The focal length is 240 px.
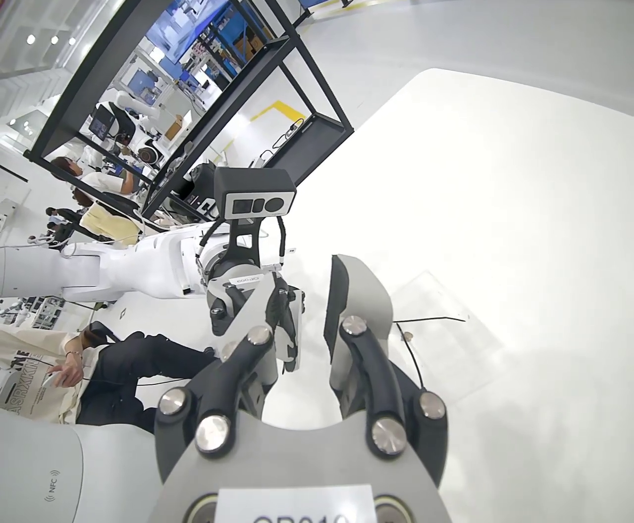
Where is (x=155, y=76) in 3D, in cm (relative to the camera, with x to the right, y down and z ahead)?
(-232.8, -278.6, 325.6)

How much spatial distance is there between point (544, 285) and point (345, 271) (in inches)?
9.59

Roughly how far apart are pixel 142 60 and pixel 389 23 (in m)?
3.412

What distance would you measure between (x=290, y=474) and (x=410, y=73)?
82.94 inches

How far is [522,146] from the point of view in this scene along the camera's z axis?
0.291m

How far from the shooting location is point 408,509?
0.047m

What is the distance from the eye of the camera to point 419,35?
5.559 feet

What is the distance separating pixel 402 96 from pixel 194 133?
767 millimetres

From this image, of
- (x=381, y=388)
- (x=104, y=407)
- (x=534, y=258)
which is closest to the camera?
(x=381, y=388)

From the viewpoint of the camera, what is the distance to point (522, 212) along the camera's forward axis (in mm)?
260

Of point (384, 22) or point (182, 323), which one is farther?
point (384, 22)

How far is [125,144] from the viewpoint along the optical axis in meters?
1.707

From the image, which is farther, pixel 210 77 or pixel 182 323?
pixel 210 77

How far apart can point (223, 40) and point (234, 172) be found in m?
4.602

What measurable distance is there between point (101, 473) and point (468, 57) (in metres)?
2.196

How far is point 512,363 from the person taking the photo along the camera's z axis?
211 mm

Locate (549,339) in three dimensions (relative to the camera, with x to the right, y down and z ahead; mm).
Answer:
(212, 67, 202)

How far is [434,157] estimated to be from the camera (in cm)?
36.7

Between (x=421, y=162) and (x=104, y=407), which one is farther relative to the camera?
(x=104, y=407)

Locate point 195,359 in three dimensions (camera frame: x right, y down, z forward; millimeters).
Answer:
(-453, 369, 911)

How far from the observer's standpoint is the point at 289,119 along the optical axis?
2222 millimetres

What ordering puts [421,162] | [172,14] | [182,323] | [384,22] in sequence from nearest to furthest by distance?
[421,162] → [182,323] → [384,22] → [172,14]

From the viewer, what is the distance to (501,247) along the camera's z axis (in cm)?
25.8
